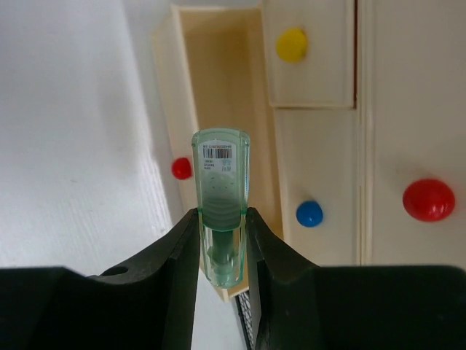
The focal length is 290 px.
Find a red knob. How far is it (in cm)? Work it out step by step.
Position in the image: (427, 198)
Edge pixels: (428, 179), (428, 221)
Size in pixels = 221 - 179 = 42 px
Real size ≈ 1.8 cm
Distance = focal length × real size / size in pixels = 290 × 1.8 / 42 = 12.4 cm
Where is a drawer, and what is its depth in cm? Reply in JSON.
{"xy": [319, 80], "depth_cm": 16.5}
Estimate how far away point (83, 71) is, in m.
0.226
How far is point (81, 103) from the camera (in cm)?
23.0
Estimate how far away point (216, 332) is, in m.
0.344
